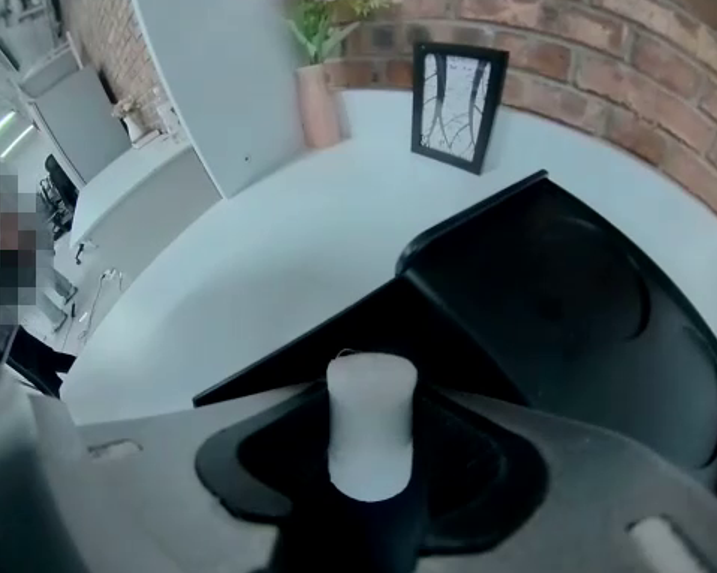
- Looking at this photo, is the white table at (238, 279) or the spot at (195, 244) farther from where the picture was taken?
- The spot at (195, 244) sits farther back.
